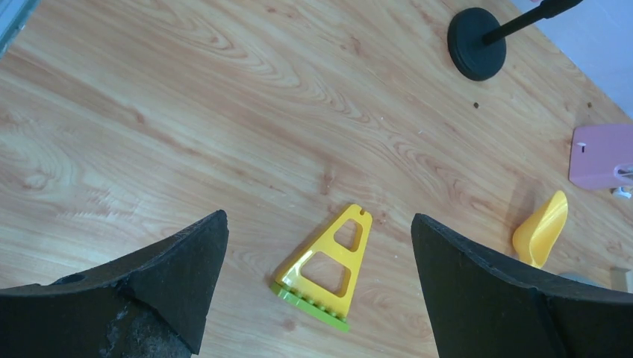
does the yellow scoop at (541, 231) sit further than 0.9 m away from the lens
(Y/N)
N
Is the point at (582, 200) further back in the scene than the point at (90, 280)? (Y/N)
Y
Compute the depth of the point at (389, 291) in camera coordinates. (Unit: m)
0.422 m
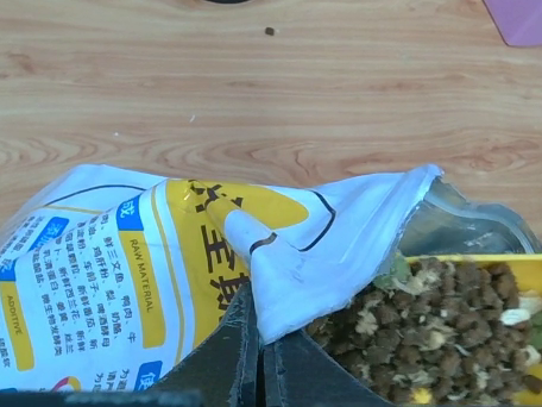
does the point at (304, 311) sit further than 0.06 m away from the lens
(Y/N)
Y
Compute the depth of the point at (209, 37) in camera coordinates. (Unit: m)
0.475 m
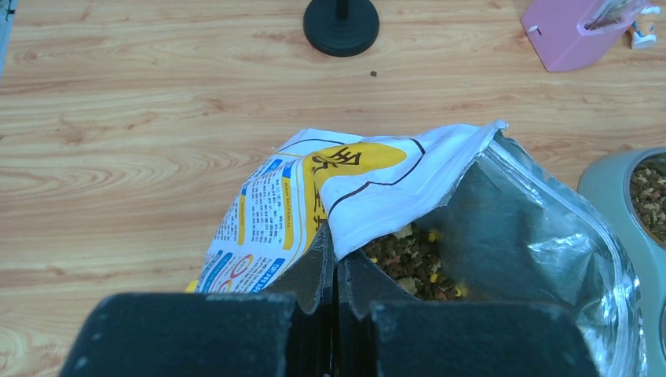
does the pet food at (412, 263) sit further than 0.5 m away from the lens
(Y/N)
N
Compute the depth of the point at (132, 56) in camera coordinates. (Unit: m)
0.469 m
